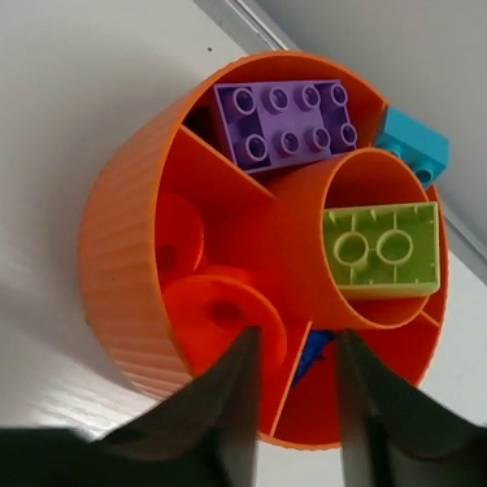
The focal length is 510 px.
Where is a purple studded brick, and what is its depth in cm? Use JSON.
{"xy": [285, 124], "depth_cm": 18.8}
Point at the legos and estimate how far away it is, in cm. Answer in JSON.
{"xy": [382, 249], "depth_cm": 18.9}
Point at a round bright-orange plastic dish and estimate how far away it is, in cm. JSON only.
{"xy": [116, 266], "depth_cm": 16.4}
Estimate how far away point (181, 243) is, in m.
0.189
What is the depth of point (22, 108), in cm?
21.2
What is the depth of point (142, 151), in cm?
16.5
